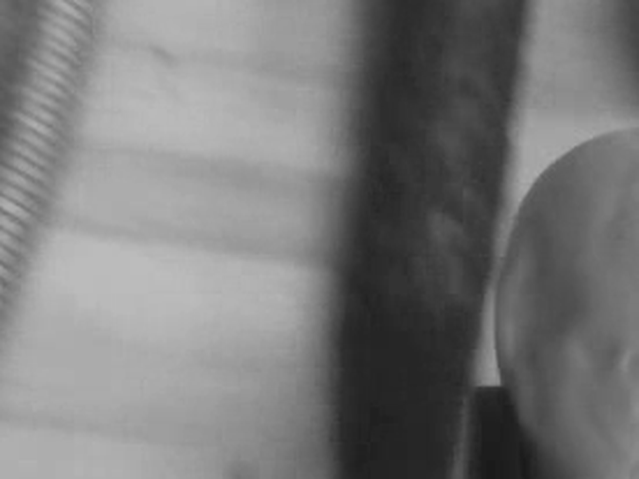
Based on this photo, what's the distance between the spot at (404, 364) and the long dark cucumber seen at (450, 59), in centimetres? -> The real-world distance between the spot at (404, 364) and the long dark cucumber seen at (450, 59) is approximately 7.0 centimetres.
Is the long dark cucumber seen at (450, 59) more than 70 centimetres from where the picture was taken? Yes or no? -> No
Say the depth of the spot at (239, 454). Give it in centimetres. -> The distance from the camera to the spot at (239, 454) comes out to 33.3 centimetres.
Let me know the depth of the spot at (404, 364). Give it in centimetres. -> Along the camera's viewing axis, the spot at (404, 364) is 30.9 centimetres out.
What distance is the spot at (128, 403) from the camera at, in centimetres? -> Relative to the camera, the spot at (128, 403) sits at a depth of 33.8 centimetres.
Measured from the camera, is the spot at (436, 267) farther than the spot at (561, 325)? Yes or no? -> Yes
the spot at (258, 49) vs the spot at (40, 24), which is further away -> Of the pair the spot at (258, 49) and the spot at (40, 24), the one farther out is the spot at (258, 49).
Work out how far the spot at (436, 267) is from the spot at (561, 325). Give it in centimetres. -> A straight line from the spot at (436, 267) to the spot at (561, 325) would be 14.7 centimetres long.
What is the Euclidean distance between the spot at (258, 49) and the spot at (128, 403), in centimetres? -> The spot at (128, 403) lies at a distance from the spot at (258, 49) of about 9.4 centimetres.
